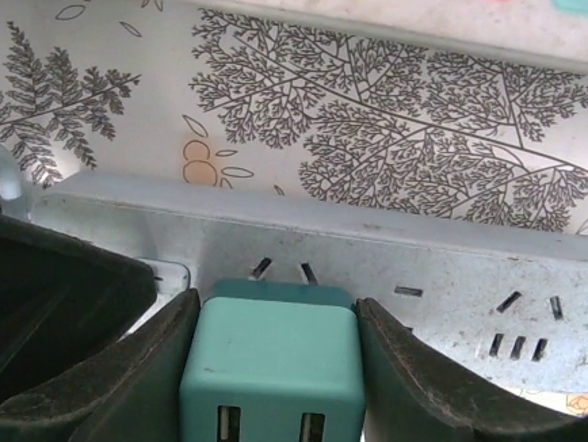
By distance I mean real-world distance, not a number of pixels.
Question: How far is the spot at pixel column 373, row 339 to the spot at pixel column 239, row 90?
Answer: About 8.7 centimeters apart.

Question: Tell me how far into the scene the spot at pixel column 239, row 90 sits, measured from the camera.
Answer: 16.2 centimeters, roughly.

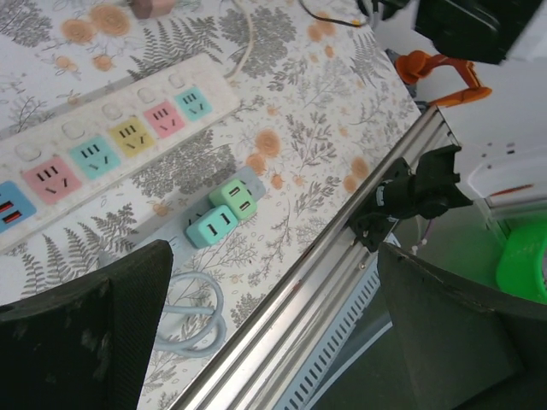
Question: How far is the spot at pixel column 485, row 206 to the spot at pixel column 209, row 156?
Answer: About 67.3 centimeters apart.

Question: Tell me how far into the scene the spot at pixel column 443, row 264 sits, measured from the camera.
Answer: 63.2 centimeters, roughly.

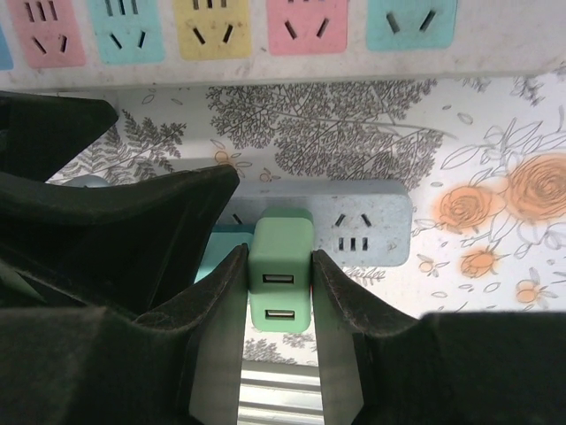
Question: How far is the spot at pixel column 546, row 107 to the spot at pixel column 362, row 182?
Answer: About 9.6 centimeters apart.

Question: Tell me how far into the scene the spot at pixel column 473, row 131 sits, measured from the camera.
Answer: 18.0 centimeters, roughly.

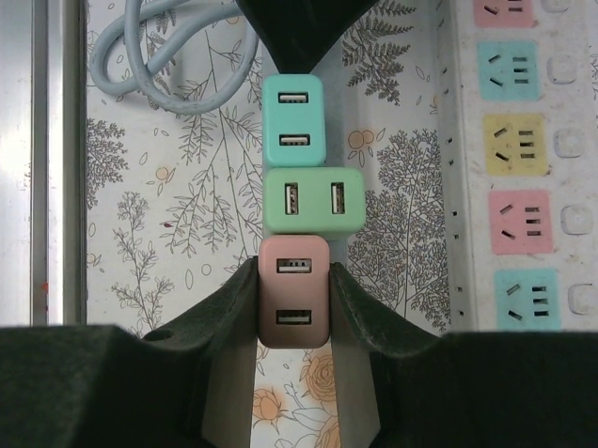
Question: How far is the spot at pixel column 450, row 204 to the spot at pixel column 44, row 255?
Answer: About 23.6 centimeters apart.

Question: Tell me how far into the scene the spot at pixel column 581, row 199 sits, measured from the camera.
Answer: 19.6 centimeters, roughly.

